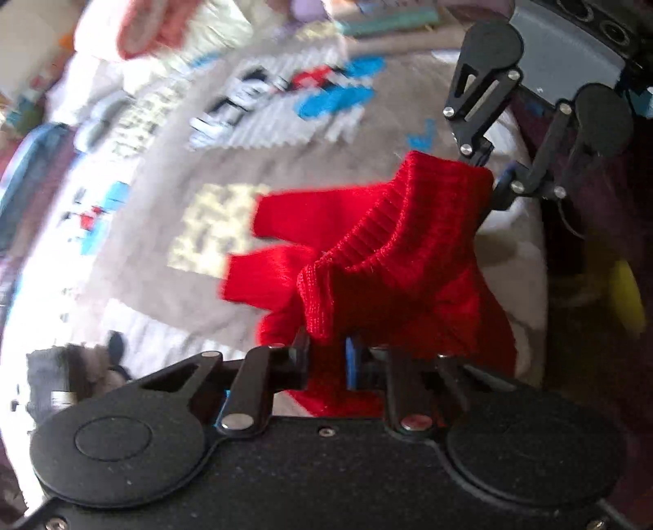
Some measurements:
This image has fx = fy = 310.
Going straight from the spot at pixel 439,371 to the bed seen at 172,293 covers 334 mm.
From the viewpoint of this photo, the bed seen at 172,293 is 332 mm away.
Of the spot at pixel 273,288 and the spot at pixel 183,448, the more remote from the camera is the spot at pixel 273,288.
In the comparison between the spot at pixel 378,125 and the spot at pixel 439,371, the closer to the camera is the spot at pixel 439,371.
